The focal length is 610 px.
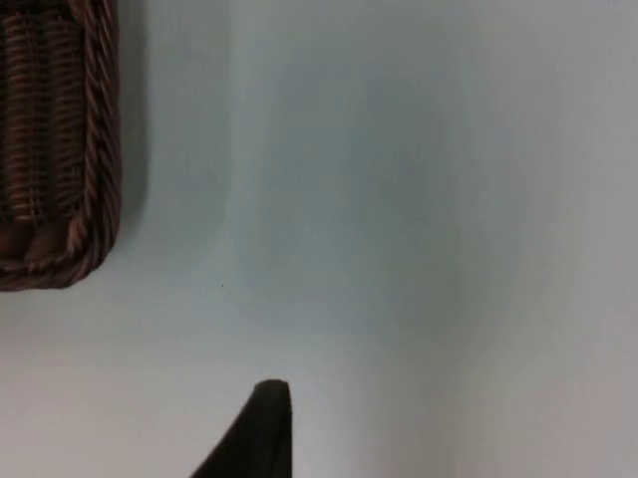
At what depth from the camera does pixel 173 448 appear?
0.34m

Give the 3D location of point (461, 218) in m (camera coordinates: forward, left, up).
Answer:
(0.354, -0.083, 0.022)

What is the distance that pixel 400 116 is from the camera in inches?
14.22

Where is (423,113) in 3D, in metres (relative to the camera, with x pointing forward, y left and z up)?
(0.361, -0.062, 0.085)

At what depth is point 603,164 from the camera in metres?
0.36

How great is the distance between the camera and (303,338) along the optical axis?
0.35 metres

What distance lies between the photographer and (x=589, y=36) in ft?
1.20

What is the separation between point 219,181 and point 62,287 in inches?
4.25

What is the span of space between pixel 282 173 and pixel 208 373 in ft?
0.41

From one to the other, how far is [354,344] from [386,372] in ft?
0.08

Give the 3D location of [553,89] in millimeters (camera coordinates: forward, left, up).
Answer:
(362, -139, 99)

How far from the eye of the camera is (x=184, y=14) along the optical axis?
37.0cm

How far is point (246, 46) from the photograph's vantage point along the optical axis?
1.206ft

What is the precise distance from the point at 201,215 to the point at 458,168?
0.15 metres

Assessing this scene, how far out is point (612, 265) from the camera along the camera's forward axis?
349mm

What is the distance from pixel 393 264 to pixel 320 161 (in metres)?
0.07

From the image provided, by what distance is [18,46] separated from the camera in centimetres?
35.5

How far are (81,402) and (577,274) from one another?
290mm
